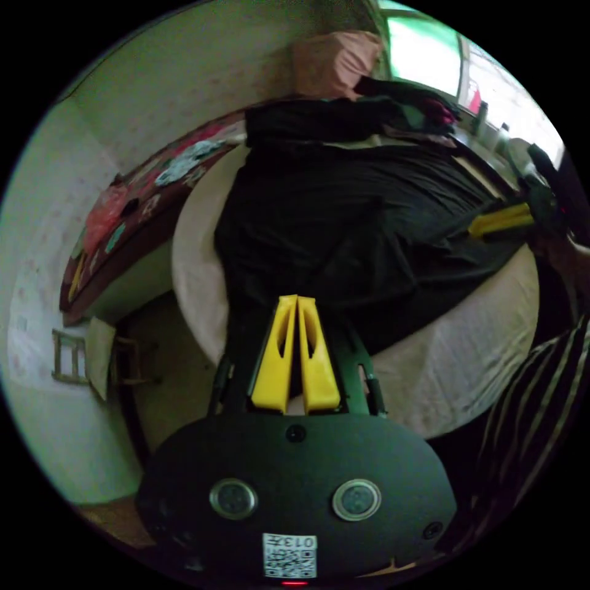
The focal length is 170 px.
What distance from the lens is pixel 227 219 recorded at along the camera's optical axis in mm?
336

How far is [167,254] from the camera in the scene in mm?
812

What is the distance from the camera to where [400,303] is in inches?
8.71

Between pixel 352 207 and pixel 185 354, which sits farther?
pixel 185 354

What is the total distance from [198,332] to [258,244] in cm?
18.6

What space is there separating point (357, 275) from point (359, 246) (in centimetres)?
5.3

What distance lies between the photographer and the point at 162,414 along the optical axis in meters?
0.996

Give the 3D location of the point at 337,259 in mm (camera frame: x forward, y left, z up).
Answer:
(258, -62, 62)

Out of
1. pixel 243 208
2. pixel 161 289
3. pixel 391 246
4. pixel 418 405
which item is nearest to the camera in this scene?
pixel 418 405

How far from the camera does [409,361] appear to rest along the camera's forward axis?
0.660 feet

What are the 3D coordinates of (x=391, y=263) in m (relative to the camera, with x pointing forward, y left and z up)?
(0.236, -0.143, 0.055)

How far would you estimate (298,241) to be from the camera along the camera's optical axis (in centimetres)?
28.7

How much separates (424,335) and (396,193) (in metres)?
0.299

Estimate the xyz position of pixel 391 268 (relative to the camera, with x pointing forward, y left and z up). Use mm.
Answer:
(234, -141, 47)

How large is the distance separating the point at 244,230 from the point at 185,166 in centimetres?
86.0

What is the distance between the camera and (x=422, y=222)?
26.5cm

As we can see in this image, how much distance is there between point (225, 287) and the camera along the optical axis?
283 mm

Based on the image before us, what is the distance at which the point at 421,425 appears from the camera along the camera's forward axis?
16.9 cm

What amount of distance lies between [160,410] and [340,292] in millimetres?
1747

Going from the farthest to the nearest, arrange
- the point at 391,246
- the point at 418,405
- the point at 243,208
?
1. the point at 243,208
2. the point at 391,246
3. the point at 418,405

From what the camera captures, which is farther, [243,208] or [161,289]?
[161,289]

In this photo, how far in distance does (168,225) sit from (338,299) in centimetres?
88.2
